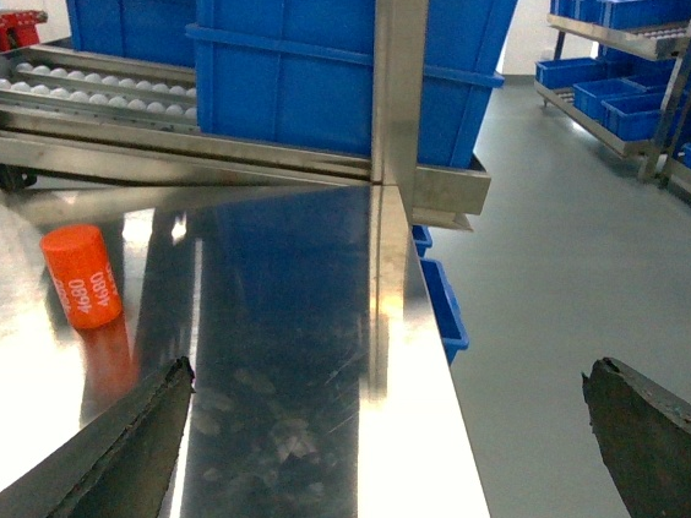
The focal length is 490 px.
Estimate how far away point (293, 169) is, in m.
0.77
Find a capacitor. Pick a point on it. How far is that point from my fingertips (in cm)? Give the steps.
Where the fingertips would meet: at (385, 371), depth: about 10.1 cm
Capacitor: at (82, 276), depth: about 41.1 cm
Forward = object depth - fingertip depth = 41.1 - 10.1 = 31.0 cm
Right of the fingertips: about -22.7 cm
Down from the fingertips: about -1.0 cm
Distance = sqrt(forward^2 + right^2 + down^2) = sqrt(31.0^2 + (-22.7)^2 + (-1.0)^2) = 38.4 cm
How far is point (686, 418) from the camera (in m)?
0.08
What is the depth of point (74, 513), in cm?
6.2
